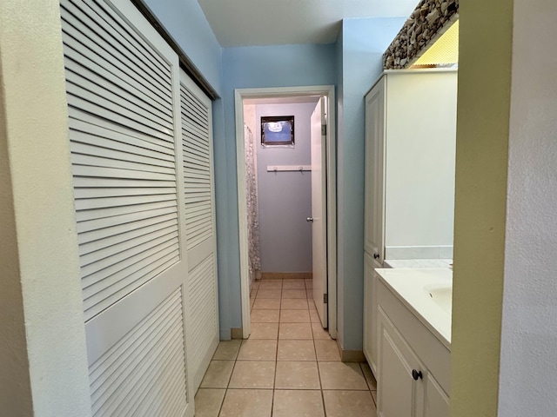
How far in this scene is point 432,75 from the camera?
139cm

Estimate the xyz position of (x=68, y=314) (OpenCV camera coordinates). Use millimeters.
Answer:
(-398, 202, 491)

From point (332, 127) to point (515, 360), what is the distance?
178 cm

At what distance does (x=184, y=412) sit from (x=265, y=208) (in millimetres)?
2527

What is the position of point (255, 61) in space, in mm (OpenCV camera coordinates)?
(-181, -1156, 2031)

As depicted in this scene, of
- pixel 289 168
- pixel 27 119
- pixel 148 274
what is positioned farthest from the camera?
pixel 289 168

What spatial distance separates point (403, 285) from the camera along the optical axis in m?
1.08

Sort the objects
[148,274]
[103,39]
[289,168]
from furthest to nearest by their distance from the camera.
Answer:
[289,168] > [148,274] > [103,39]

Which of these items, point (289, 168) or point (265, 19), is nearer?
point (265, 19)

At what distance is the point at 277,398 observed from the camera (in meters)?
1.57

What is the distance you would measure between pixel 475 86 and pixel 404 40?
3.81ft

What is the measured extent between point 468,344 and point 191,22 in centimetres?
182

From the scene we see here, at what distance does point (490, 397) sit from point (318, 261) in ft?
6.32

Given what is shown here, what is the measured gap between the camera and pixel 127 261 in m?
0.89

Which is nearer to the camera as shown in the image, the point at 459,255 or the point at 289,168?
the point at 459,255

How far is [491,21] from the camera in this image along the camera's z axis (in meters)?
0.47

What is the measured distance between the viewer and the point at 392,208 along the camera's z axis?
1.47 meters

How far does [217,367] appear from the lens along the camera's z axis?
6.09 ft

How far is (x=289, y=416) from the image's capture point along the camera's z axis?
1442 millimetres

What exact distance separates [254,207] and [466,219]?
9.71 feet

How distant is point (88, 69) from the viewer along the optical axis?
2.43ft

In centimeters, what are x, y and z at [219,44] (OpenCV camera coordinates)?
(-45, -125, 198)
